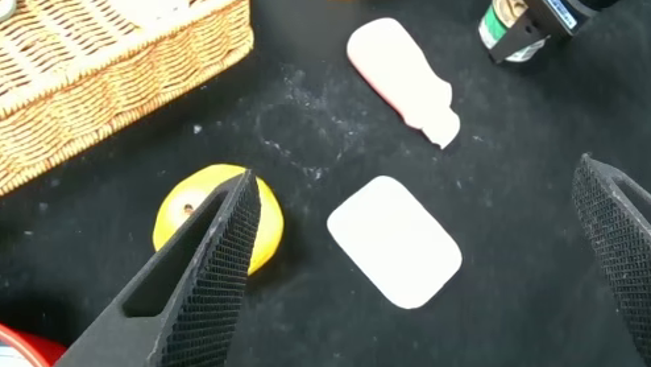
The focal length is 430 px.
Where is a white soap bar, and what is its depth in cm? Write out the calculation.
Pixel: (388, 234)
Edge pixels: (352, 195), (439, 289)
Apparent size = √((439 − 352)² + (289 − 195)²) = 128 px
True size ≈ 8.8 cm
Depth = focal length × true size ÷ apparent size = 430 × 8.8 ÷ 128 = 29.6 cm
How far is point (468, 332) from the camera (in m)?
0.294
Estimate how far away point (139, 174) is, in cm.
27.9
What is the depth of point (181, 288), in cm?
7.9
